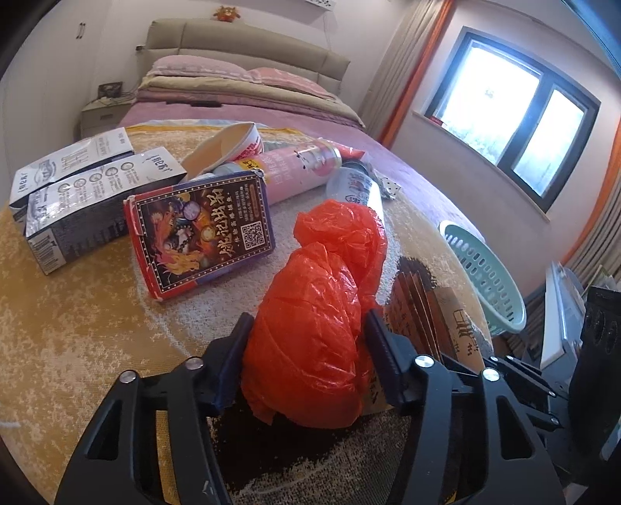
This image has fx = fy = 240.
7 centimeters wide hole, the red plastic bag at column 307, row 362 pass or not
yes
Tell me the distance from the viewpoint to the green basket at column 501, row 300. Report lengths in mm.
414 millimeters
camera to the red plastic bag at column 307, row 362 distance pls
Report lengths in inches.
3.1 inches
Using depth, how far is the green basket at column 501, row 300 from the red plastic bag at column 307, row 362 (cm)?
55.5 centimeters
